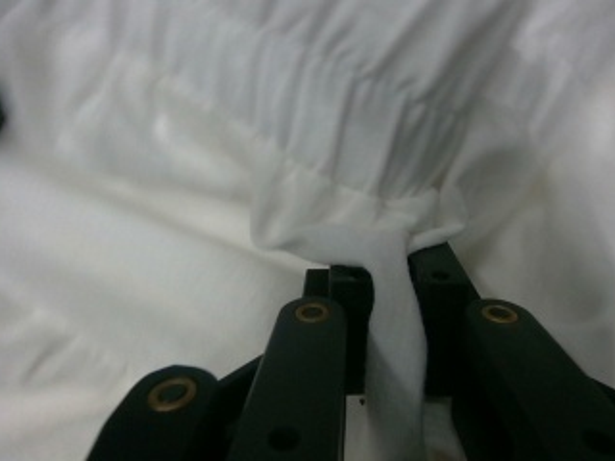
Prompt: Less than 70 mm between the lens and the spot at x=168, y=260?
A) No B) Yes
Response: A)

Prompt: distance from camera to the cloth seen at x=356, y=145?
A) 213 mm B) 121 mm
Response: B)

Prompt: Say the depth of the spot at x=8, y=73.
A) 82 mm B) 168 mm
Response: B)

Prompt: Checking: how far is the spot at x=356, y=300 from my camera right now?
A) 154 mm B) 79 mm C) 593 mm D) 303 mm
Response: B)

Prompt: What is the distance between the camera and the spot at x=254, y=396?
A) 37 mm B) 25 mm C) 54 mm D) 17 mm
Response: C)

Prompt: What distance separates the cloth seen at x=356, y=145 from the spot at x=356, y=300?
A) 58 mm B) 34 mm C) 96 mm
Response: A)

